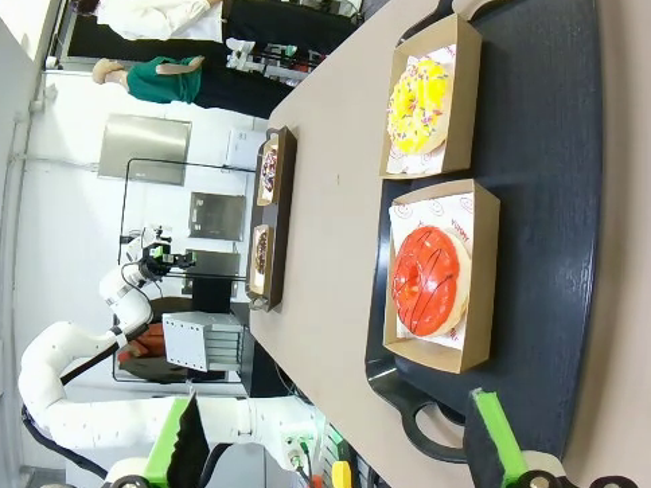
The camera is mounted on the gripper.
Along the viewing direction, how far away is the surface at <588, 346> in m? Answer in JSON. Answer: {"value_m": 0.27}
Is the surface at <36, 46> or is the surface at <254, 81> the farther one from the camera? Answer in JSON. Answer: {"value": "surface at <36, 46>"}
Find the distance between the surface at <254, 81> and the surface at <237, 217>. Report lengths in m. Answer in JSON. Answer: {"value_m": 1.72}
how far is it the surface at <63, 38> to the surface at <253, 110>
Report lengths in m. Answer in JSON. Answer: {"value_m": 2.65}
Camera distance of the surface at <253, 110> in m? Answer in JSON. Answer: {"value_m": 3.06}
